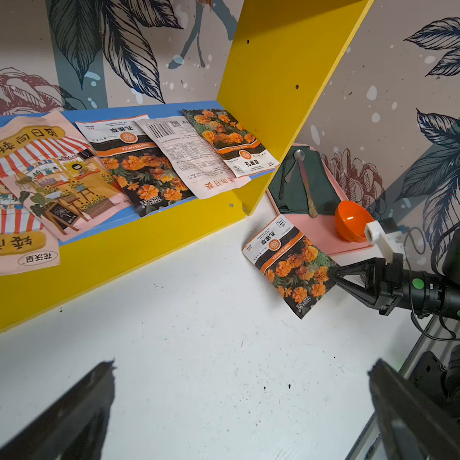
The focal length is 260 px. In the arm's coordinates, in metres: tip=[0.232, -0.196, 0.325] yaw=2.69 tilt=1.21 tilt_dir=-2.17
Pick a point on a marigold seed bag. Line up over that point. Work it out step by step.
Marigold seed bag: at (293, 266)
Going straight down, the gripper lands at: (153, 438)
Offset right in the picture: about 0.194 m
Offset up in the picture: about 0.235 m
Picture right, in the arm's axes = (cos(yaw), sin(yaw)) = (cos(2.69), sin(2.69)) = (-0.900, 0.436)
Picture up, in the arm's axes = (-sin(yaw), cos(yaw)) = (-0.436, -0.900)
Move = offset right * picture right + offset up * picture up = 0.194 * (-0.900, 0.436) + 0.235 * (-0.436, -0.900) = (-0.277, -0.127) m
Goal = tip + move = (0.232, -0.196) + (-0.277, -0.127) = (-0.045, -0.323) m
Distance to move = sqrt((-0.277)^2 + (-0.127)^2) = 0.305 m
Lined up already (within 0.02 m)? 0.305 >= 0.02, so no
